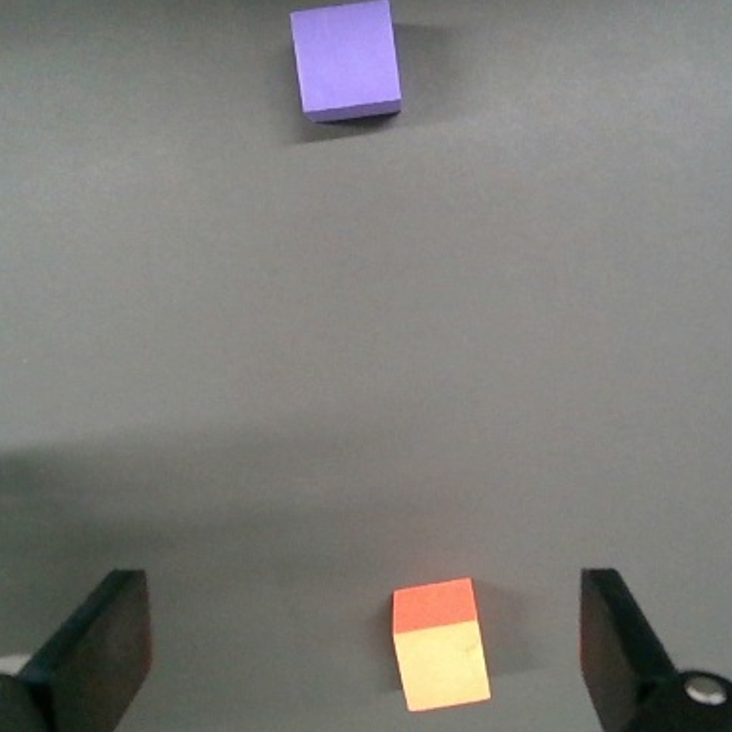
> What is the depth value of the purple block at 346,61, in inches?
17.9 inches
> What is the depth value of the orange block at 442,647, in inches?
20.3 inches
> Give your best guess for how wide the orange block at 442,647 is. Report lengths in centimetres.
6.3 centimetres
